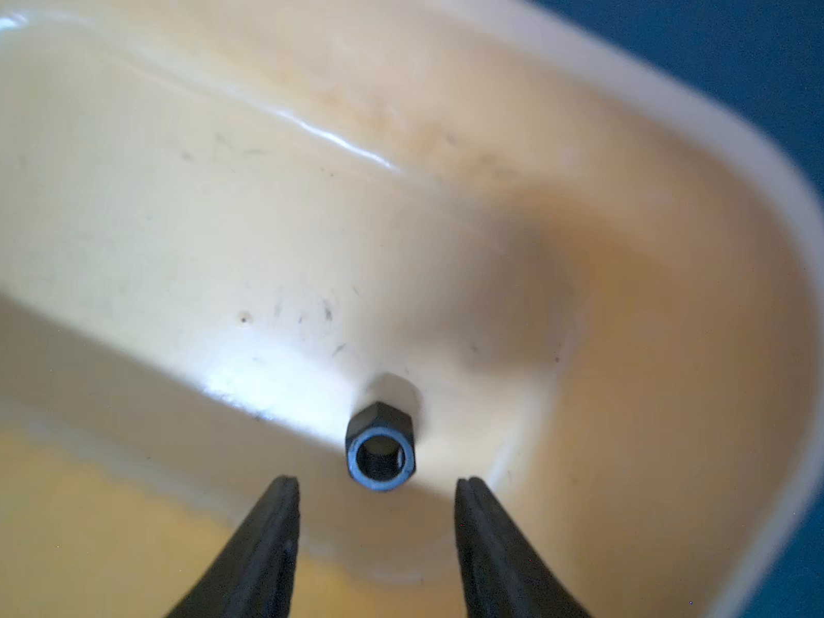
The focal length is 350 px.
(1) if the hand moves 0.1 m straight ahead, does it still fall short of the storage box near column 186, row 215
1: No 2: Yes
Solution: 1: No
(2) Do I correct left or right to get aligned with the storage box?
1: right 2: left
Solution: 2: left
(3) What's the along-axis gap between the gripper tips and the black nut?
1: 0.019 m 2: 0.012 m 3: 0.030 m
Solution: 3: 0.030 m
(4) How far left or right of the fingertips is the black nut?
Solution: 0.004 m right
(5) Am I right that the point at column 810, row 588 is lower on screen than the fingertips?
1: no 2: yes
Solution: 2: yes
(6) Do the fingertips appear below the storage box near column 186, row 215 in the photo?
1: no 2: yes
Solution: 2: yes
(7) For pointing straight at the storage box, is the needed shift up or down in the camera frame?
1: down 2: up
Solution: 2: up
